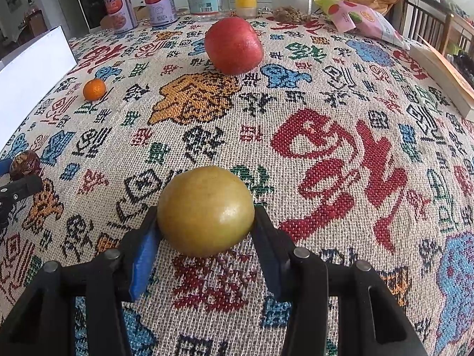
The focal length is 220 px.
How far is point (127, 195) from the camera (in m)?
0.152
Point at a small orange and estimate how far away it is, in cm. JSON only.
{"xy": [95, 88], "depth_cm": 23.9}
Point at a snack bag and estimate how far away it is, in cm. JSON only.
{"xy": [348, 15], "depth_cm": 27.2}
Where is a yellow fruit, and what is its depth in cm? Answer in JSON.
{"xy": [205, 208], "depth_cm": 9.3}
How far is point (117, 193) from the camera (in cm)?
15.4
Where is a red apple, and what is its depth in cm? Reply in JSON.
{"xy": [234, 48], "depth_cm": 19.6}
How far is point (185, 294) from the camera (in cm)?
10.4
